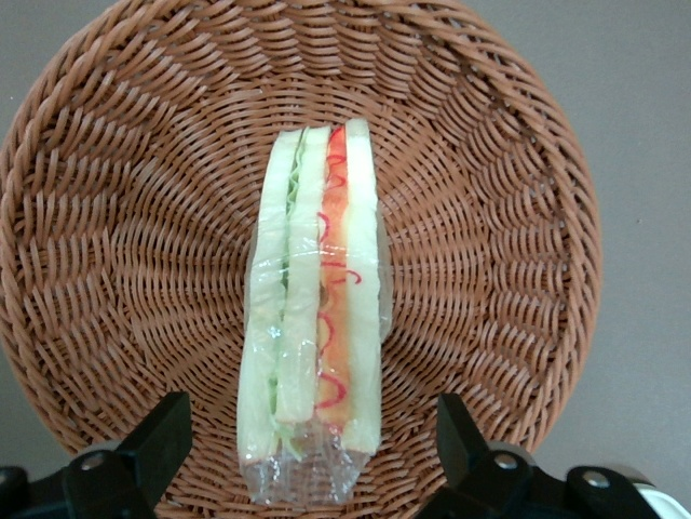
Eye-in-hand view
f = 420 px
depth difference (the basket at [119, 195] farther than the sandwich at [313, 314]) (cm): 8.8
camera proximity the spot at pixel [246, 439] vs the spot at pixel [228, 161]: spot at pixel [246, 439]
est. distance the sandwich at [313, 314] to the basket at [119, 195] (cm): 15.7
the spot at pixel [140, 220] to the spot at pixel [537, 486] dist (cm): 22.7
